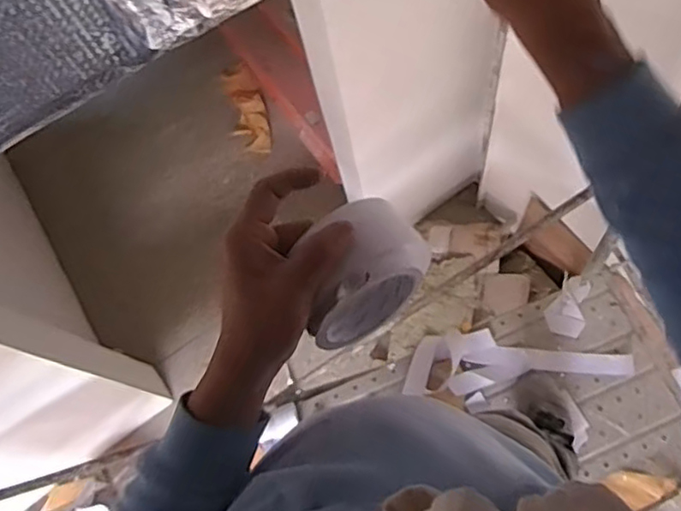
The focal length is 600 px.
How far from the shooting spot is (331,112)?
1583mm

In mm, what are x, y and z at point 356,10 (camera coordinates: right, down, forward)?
(38, -567, 1333)

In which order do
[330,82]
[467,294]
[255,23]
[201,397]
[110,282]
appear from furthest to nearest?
[110,282] > [255,23] > [467,294] > [330,82] > [201,397]

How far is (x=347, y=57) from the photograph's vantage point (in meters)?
1.417

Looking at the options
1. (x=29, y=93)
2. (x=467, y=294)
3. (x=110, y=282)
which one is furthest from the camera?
(x=110, y=282)

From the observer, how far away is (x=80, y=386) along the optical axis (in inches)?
68.52

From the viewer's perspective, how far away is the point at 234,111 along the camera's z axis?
2.629 meters

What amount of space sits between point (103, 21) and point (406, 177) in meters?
1.642

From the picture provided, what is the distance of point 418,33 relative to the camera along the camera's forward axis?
1489 millimetres

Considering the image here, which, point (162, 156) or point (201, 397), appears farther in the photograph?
point (162, 156)

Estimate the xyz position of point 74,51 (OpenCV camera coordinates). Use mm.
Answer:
(-137, -106, 313)

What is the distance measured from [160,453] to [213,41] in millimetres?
2550

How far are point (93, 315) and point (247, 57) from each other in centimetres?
124.8

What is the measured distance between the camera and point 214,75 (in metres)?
2.702

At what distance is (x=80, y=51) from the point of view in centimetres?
31.4

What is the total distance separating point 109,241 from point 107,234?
0.102 feet

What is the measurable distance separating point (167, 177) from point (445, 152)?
1.335 metres

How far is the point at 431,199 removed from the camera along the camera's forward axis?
7.223 ft

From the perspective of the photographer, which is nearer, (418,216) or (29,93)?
(29,93)

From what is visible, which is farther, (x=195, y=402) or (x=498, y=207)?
(x=498, y=207)

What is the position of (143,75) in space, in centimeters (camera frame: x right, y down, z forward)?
(-87.9, -82.0, 271.1)

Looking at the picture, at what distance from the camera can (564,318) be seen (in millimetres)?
1427

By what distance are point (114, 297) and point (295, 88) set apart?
3.796ft
